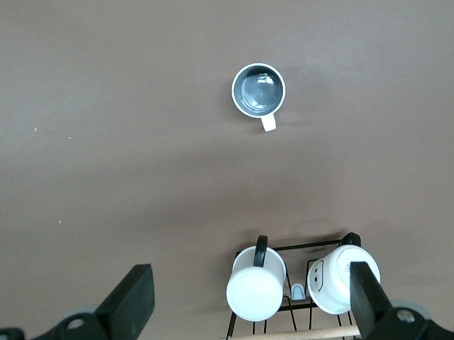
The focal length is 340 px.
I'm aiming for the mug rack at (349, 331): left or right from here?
Right
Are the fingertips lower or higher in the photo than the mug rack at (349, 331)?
Higher
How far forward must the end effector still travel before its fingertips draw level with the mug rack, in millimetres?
About 298 mm
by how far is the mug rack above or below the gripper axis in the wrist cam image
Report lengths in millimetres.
Down by 249 mm
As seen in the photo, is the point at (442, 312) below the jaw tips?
Yes
